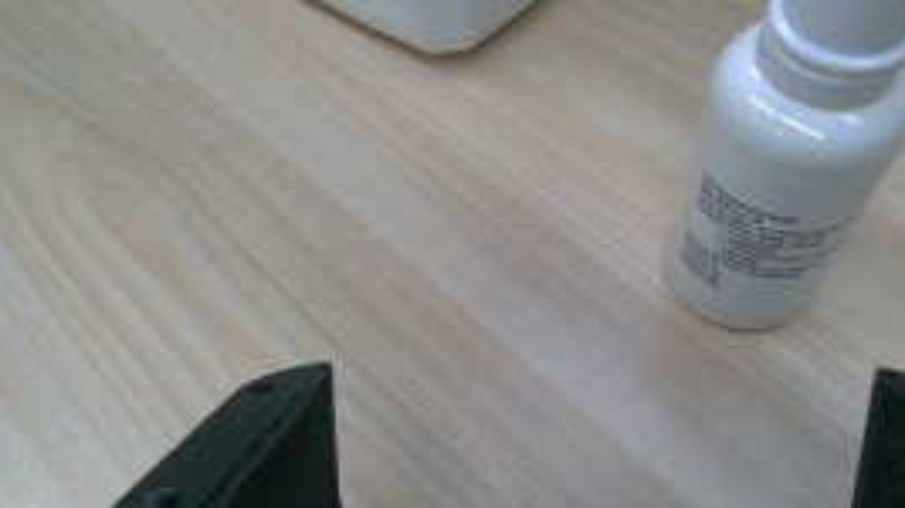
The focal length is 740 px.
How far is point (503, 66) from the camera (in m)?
0.184
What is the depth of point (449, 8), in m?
0.169
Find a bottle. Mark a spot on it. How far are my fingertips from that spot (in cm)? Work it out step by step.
Where the fingertips would meet: pixel (582, 394), depth ≈ 11.2 cm
Bottle: pixel (808, 120), depth ≈ 10.4 cm
Forward = object depth - fingertip depth = 10.4 - 11.2 = -0.8 cm
Right of the fingertips ≈ 3.1 cm
Down from the fingertips ≈ -3.9 cm
Total distance = sqrt(forward^2 + right^2 + down^2) = sqrt((-0.8)^2 + 3.1^2 + (-3.9)^2) = 5.0 cm
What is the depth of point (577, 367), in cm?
14.5
